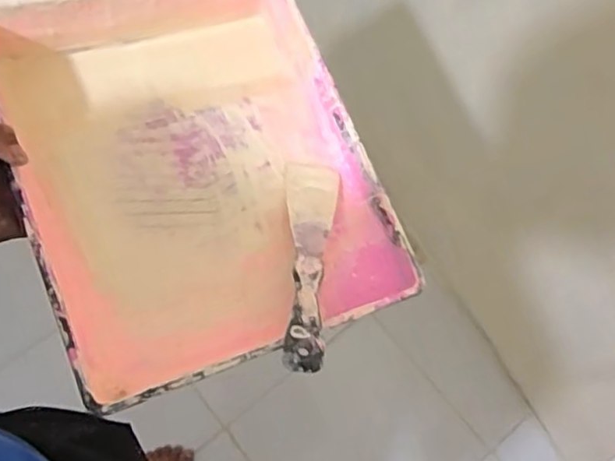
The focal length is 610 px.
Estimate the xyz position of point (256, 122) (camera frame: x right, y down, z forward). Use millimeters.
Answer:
(-48, -103, 589)

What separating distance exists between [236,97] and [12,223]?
232 mm

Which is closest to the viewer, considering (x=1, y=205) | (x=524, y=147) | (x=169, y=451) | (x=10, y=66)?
(x=1, y=205)

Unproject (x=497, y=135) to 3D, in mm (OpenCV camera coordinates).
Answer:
(301, -150, 952)

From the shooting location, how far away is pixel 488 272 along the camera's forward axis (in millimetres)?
1144

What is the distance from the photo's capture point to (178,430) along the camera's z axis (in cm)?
129.7

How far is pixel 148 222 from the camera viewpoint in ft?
1.707

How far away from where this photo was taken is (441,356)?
4.363 feet

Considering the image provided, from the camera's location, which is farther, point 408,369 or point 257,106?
point 408,369

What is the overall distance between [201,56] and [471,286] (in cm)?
80.4

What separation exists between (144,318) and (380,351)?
0.927 metres

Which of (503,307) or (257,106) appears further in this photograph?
(503,307)

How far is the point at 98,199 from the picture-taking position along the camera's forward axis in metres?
0.515

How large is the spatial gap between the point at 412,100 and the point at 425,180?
156 mm

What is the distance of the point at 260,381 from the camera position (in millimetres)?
1340

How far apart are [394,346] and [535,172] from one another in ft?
1.913

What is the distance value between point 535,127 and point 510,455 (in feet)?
2.675

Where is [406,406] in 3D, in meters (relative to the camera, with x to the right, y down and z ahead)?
(0.217, 0.387, 1.332)

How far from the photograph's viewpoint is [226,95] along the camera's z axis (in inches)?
24.03

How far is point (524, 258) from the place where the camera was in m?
1.033

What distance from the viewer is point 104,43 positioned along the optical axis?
603 mm

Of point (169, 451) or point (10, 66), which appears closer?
point (10, 66)

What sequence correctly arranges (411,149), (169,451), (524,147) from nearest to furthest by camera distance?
(524,147) → (411,149) → (169,451)
